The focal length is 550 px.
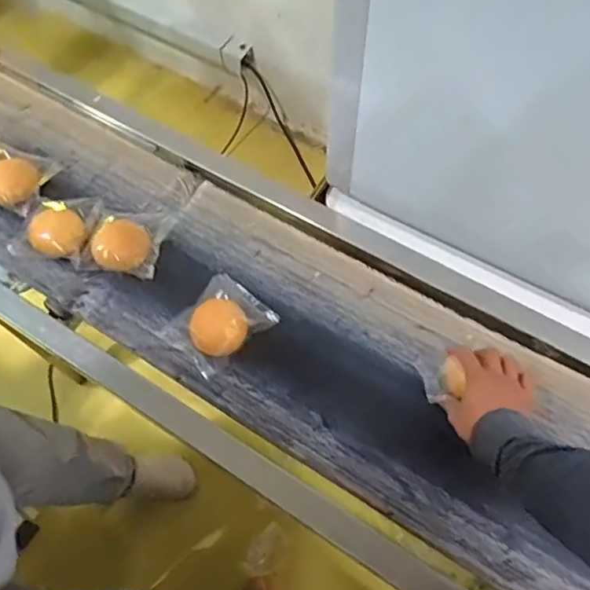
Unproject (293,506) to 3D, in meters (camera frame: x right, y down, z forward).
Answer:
(-0.002, 0.264, 0.684)

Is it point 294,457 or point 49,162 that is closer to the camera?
point 294,457

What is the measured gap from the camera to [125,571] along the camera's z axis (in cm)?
124.9

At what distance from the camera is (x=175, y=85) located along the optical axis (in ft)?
6.83

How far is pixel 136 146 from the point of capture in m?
0.94

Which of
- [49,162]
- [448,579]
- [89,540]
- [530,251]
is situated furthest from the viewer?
[89,540]

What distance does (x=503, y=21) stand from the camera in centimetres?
72.0

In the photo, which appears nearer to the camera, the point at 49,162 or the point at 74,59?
the point at 49,162

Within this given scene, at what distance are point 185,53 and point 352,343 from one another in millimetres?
1551

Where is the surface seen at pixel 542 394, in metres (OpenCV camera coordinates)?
(0.328, 0.132, 0.728)

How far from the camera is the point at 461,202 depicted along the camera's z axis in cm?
101.1

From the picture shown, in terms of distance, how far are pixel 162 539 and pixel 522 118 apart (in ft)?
3.79

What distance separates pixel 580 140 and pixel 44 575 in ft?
4.39

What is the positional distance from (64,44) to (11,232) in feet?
5.04

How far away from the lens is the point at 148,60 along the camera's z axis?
2.04 meters

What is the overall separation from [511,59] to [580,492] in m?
0.59

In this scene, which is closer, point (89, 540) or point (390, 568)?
point (390, 568)

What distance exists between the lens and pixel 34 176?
2.886ft

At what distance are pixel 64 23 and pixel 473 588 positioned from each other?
7.177ft

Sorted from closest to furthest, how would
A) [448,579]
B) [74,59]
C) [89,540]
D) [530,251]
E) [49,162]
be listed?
1. [448,579]
2. [49,162]
3. [530,251]
4. [89,540]
5. [74,59]

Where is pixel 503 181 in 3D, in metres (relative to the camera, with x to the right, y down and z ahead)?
(0.354, -0.192, 0.929)

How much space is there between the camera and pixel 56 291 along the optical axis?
823 mm

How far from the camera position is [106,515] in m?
1.28
